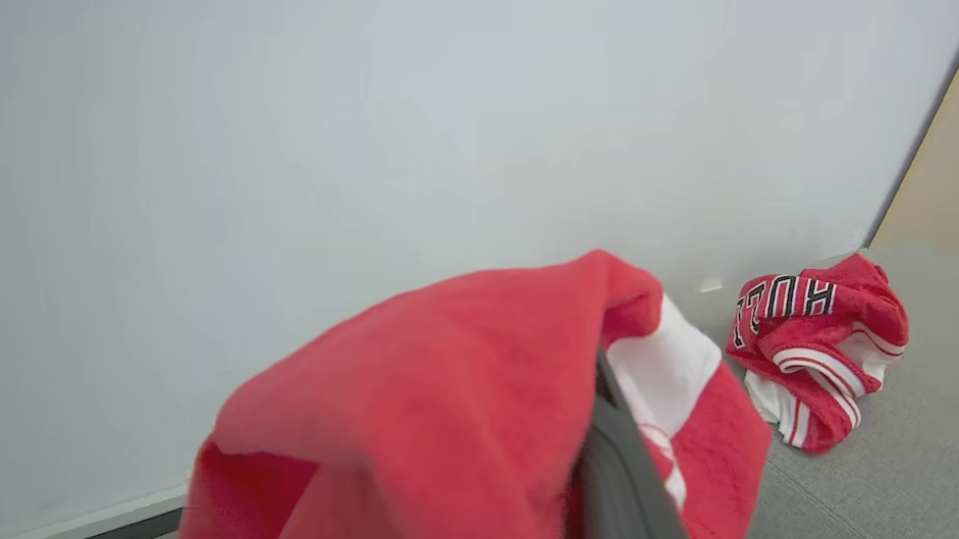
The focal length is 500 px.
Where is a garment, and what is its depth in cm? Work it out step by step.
Pixel: (819, 327)
Opposite edges: (787, 275), (862, 419)
Size in pixels = √((862 − 787)² + (419 − 275)²) = 162 px
Real size ≈ 14.6 cm
Depth = focal length × real size ÷ size in pixels = 500 × 14.6 ÷ 162 = 45.1 cm
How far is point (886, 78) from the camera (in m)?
1.15
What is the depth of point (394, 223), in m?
0.60
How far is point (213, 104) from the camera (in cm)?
43.6
